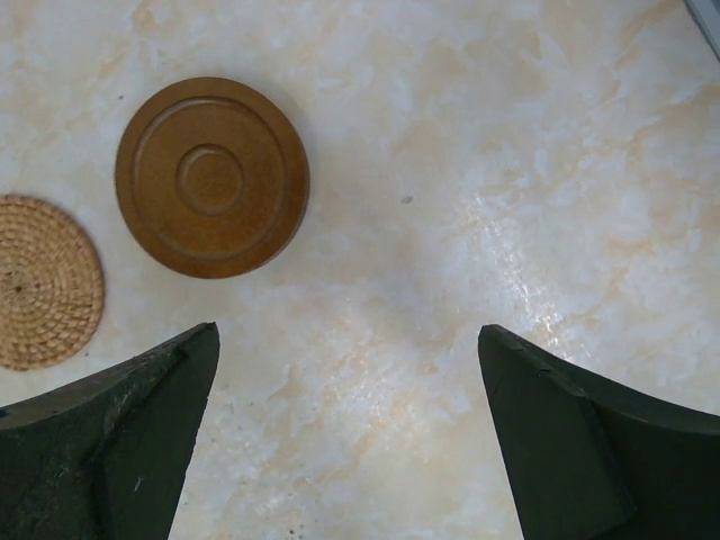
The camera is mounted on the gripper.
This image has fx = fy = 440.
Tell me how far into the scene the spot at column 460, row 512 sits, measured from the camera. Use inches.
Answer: roughly 10.4 in
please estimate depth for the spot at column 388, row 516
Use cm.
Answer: roughly 26.8 cm
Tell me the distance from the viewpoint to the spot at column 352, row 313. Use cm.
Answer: roughly 25.4 cm
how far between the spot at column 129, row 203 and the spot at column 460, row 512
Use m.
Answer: roughly 0.264 m
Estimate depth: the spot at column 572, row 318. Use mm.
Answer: roughly 244 mm
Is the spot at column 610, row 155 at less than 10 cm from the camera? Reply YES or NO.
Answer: NO
